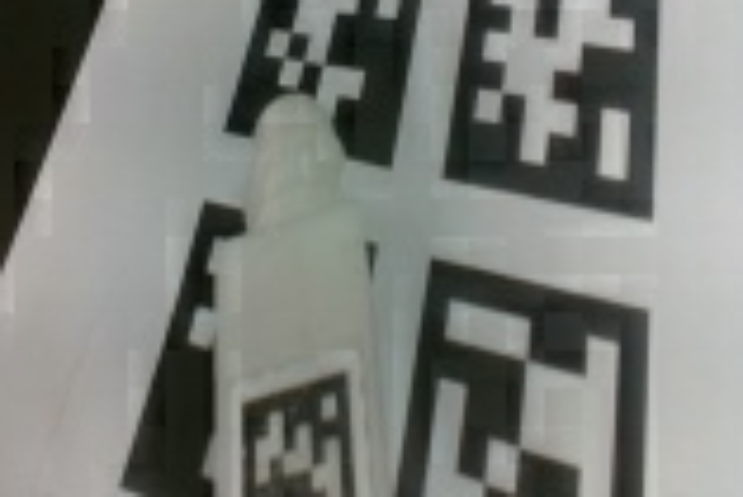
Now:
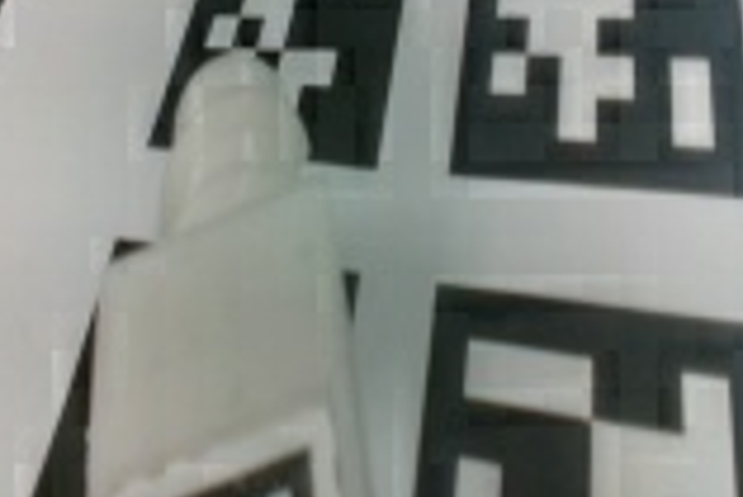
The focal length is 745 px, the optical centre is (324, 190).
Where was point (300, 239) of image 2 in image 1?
[341, 237]
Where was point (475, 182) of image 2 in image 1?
[460, 187]
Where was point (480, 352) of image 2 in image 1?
[457, 309]
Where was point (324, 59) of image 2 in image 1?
[355, 76]
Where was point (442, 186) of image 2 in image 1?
[437, 188]
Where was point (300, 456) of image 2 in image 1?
[341, 376]
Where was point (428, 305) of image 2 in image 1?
[424, 272]
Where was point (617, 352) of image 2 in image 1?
[546, 318]
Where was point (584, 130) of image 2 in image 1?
[538, 156]
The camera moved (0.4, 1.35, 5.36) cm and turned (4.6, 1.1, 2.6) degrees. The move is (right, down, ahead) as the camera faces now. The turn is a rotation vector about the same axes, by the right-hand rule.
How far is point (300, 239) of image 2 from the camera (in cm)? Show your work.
In image 1: (341, 237)
Lens distortion: small, but non-square pixels can throw off triangulation
Depth ≈ 9.1 cm
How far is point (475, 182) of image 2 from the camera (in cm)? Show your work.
In image 1: (460, 187)
Lens distortion: small
Without the rotation = (460, 187) rotated by (-4.6, -1.1, -2.6) degrees = (447, 241)
Parallax in y = 241 - 182 = 59 px
Pixels from centre = 241 - 190 = 51 px
Depth = (focal length × move down - pixels from centre × move ahead) / parallax = (745 × 1.35 - 51 × 5.36) / 59 = (1005.75 - 273.36) / 59 = 732.39 / 59 = 12.4 cm
